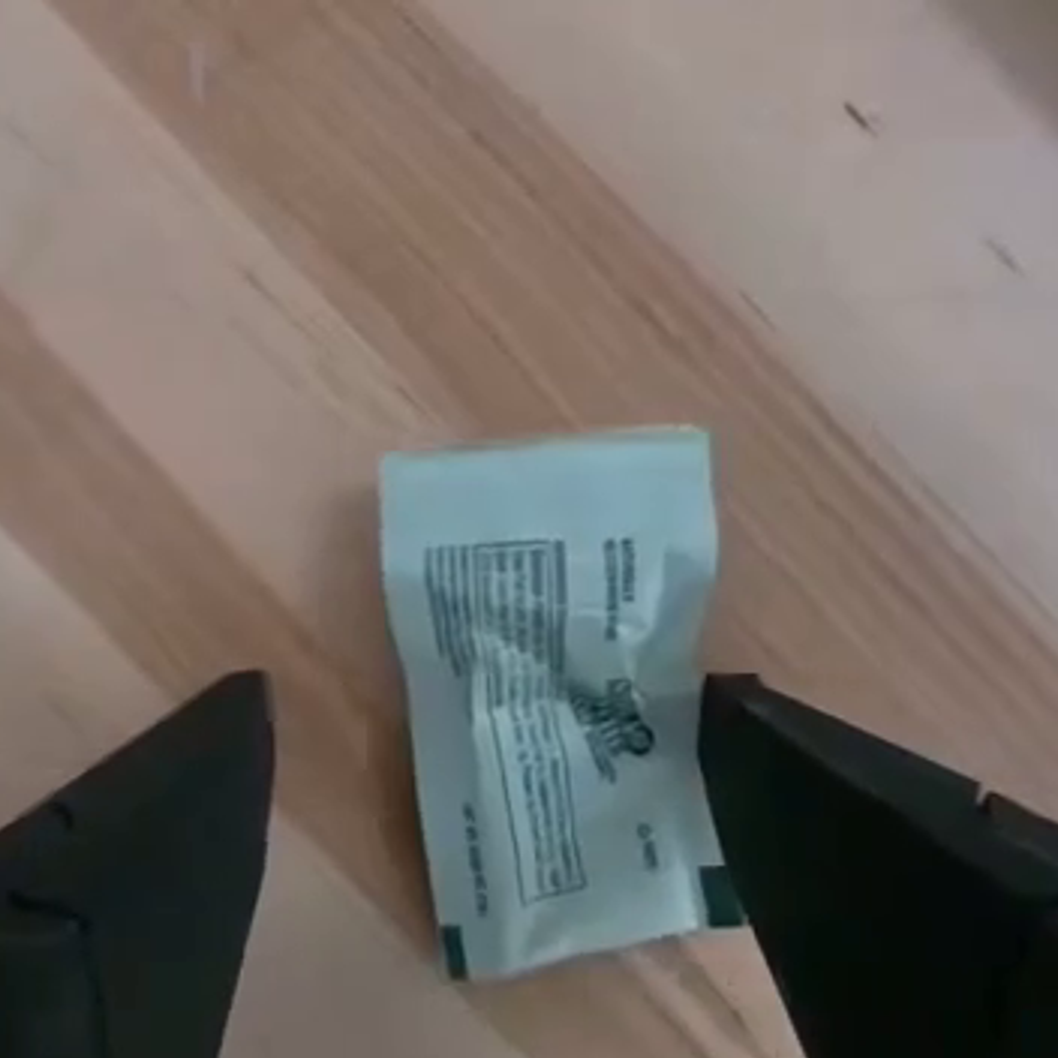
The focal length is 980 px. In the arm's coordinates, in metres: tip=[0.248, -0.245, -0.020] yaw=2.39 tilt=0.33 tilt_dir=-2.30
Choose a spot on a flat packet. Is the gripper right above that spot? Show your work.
Flat packet: pixel (557, 698)
Spot straight below the gripper: (502, 710)
Gap right in the image ≈ 0.005 m
Gap up in the image ≈ 0.003 m
Image right, in the arm's axes = (cos(yaw), sin(yaw)) = (cos(2.39), sin(2.39)) = (-0.731, 0.683)
Image up, in the arm's axes = (-sin(yaw), cos(yaw)) = (-0.683, -0.731)
Move = gap right × image right + gap up × image up = 0.005 × (-0.731, 0.683) + 0.003 × (-0.683, -0.731) = (-0.006, 0.001) m
Goal = tip + move = (0.248, -0.245) + (-0.006, 0.001) = (0.242, -0.244) m
Distance to move = √((-0.006)² + 0.001²) = 0.006 m
Lined up (within 0.02 m)? 0.006 < 0.02, so yes
